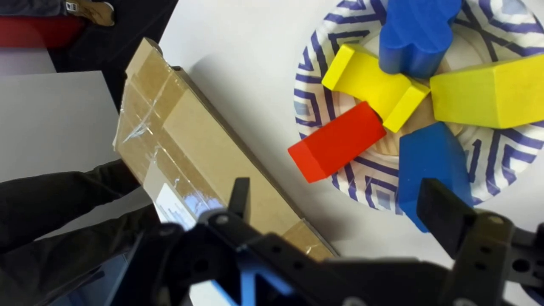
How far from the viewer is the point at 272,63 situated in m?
0.273

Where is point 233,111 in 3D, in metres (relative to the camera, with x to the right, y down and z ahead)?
(-0.040, -0.042, 0.312)

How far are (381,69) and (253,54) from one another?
0.126 m

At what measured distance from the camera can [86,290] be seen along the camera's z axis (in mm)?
2859

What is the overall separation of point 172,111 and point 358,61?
0.514 feet

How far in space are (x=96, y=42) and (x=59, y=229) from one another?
1118 mm

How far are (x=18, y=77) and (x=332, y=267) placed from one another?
170.8 cm

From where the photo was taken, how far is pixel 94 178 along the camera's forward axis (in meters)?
1.134

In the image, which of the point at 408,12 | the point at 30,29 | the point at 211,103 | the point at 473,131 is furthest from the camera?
the point at 30,29

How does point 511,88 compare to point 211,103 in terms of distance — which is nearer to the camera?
point 511,88

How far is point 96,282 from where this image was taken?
2702mm

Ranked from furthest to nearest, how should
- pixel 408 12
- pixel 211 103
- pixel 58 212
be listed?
pixel 58 212
pixel 211 103
pixel 408 12

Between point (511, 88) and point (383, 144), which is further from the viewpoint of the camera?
point (383, 144)

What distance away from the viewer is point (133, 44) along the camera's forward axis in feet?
5.075

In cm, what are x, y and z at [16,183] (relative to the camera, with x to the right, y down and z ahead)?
(-76.5, 9.1, 92.7)

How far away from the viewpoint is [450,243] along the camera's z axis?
132 millimetres

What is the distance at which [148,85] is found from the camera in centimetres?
27.0

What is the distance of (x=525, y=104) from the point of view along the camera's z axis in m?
0.141

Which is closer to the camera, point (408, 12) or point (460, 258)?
point (460, 258)

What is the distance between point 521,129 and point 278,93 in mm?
176

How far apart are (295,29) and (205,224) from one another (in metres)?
0.193

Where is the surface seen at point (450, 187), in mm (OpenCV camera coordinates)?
(90, 17, 159)

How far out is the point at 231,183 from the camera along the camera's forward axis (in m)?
0.252
